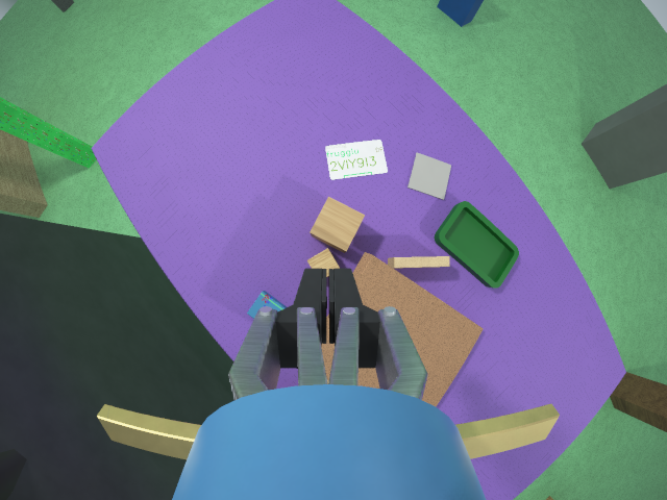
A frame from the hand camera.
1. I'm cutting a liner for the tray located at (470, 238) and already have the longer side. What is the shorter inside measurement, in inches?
2.3 in
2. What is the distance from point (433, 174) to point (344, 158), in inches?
5.3 in
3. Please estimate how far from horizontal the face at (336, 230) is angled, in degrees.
0°
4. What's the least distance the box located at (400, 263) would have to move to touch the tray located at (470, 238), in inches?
0.5 in
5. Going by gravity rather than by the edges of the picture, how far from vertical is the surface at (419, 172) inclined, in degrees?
90°
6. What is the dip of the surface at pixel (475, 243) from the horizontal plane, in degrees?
0°
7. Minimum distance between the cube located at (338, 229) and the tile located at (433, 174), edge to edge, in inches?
3.4 in
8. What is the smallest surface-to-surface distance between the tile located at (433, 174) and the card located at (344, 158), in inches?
1.4 in
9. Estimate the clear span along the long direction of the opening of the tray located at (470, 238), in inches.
4.4 in
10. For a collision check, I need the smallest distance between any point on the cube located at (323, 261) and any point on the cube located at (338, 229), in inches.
0.2 in
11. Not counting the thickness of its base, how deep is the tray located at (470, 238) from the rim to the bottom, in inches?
0.5 in
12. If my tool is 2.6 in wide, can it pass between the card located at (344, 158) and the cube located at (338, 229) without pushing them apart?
no
